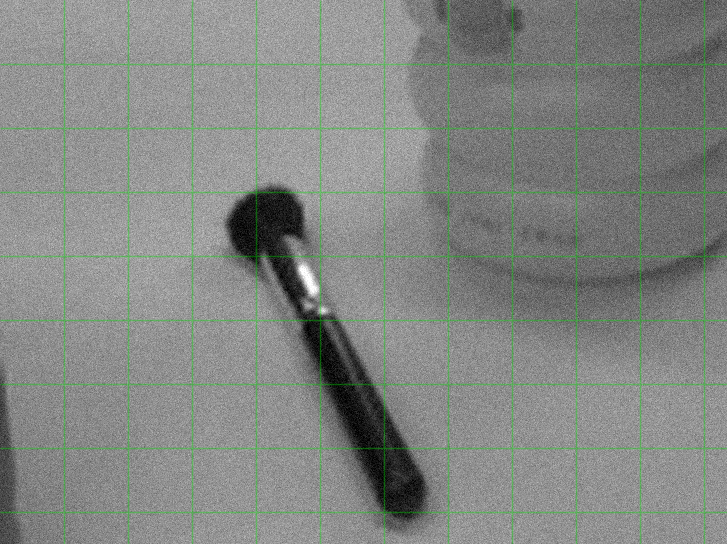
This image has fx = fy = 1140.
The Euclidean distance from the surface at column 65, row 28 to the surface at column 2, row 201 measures 190 millimeters.
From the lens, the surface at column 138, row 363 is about 323 millimeters away.
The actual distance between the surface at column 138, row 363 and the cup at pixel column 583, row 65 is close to 147 millimeters.
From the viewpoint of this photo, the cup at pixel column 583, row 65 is 287 millimeters away.
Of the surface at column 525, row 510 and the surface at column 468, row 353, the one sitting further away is the surface at column 468, row 353.
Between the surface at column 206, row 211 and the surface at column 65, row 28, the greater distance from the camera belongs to the surface at column 65, row 28.
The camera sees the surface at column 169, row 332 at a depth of 335 millimeters.
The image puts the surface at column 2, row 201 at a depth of 426 millimeters.
